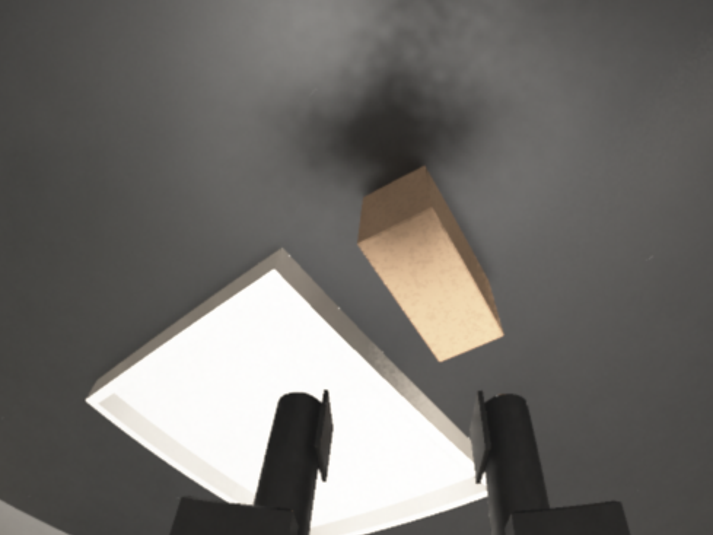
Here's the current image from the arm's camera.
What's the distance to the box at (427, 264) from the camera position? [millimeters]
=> 206 millimeters
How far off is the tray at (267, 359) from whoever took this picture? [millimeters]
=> 307 millimeters
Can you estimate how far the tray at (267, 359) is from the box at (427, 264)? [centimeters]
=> 14.9 centimeters
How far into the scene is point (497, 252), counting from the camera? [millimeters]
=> 256 millimeters
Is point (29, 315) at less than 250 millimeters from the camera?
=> no
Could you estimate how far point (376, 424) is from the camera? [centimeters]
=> 33.8 centimeters
